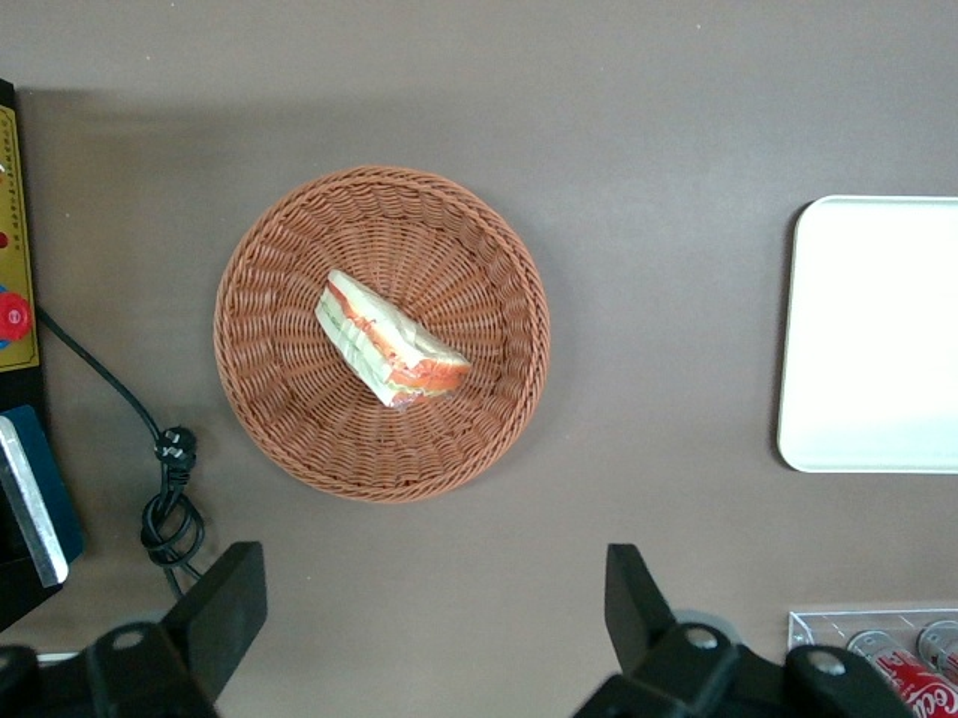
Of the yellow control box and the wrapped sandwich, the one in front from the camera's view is the wrapped sandwich.
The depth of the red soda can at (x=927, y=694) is 51.6 cm.
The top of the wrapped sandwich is 12.7 cm above the work surface.
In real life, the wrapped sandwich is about 13.6 cm long.
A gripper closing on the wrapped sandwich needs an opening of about 6.2 cm.
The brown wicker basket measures 28.7 cm across.
